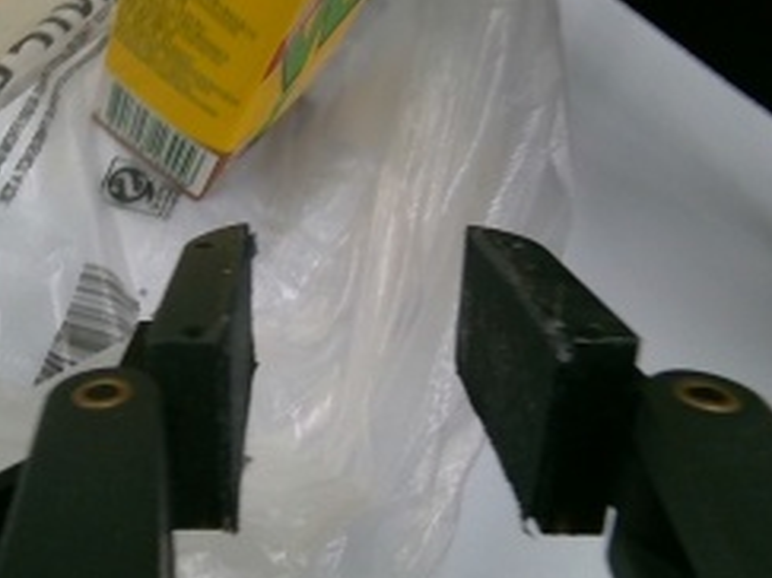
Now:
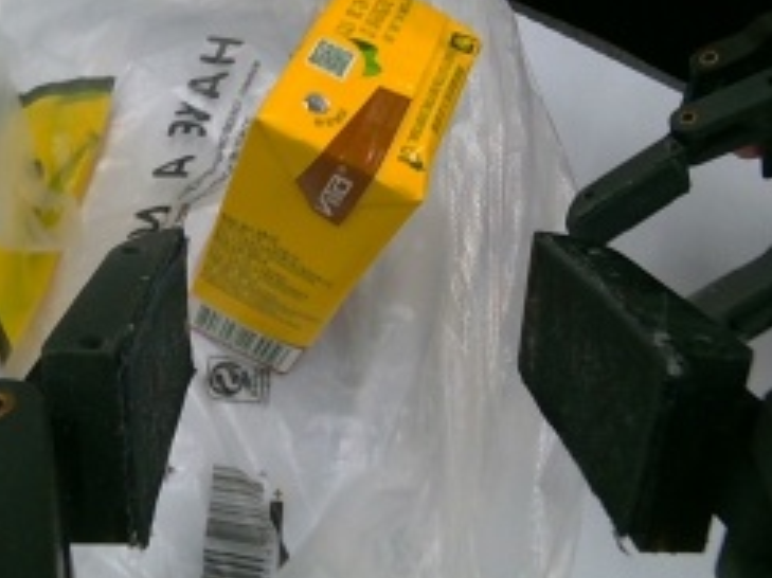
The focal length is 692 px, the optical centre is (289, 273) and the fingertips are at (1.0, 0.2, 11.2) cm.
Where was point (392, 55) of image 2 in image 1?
out of view
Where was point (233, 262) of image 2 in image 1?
[149, 1]
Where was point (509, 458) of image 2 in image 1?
[421, 319]
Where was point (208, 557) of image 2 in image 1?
[51, 361]
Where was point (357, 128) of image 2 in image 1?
out of view
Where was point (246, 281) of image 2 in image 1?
[161, 34]
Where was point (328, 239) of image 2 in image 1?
out of view
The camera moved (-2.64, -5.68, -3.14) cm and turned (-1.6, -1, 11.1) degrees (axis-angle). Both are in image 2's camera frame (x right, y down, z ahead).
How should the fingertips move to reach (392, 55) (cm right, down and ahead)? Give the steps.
Match in image 1: out of view, so can't triangulate
Depth by eye: about 16.2 cm
Right of the camera = (x - centre x) * depth / focal length = (392 - 289) * 16.2 / 692 = 2.4 cm
Down from the camera = (y - centre y) * depth / focal length = (55 - 273) * 16.2 / 692 = -5.1 cm
Offset = (right, down, depth) - fingertips = (2.4, -5.1, 16.2) - (1.0, 0.2, 11.2) = (1.4, -5.3, 5.0) cm
If I closed now, would that point be between the fingertips? no
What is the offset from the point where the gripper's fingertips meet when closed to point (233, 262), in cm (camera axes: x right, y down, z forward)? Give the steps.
Match in image 1: (149, 1)
Lens distortion: small
With the camera's turn undone = (149, 1) rotated by (1.6, 1, -11.1) degrees = (108, 11)
Shift in y = 11 - 262 = -251 px
Pixels from centre = 11 - 273 = -262 px
Depth = (focal length * move down - pixels from centre * move ahead) / shift = (692 * (-5.68) - (-262) * (-3.14)) / (-251) = (-3930.56 - 822.68) / (-251) = -4753.24 / (-251) = 18.9 cm
Right of the camera = (x - centre x) * depth / focal length = (233 - 289) * 18.9 / 692 = -1.5 cm
Down from the camera = (y - centre y) * depth / focal length = (262 - 273) * 18.9 / 692 = -0.3 cm
Offset = (right, down, depth) - fingertips = (-1.5, -0.3, 18.9) - (1.0, 0.2, 11.2) = (-2.5, -0.5, 7.7) cm
If I closed now, would that point be between the fingertips? no
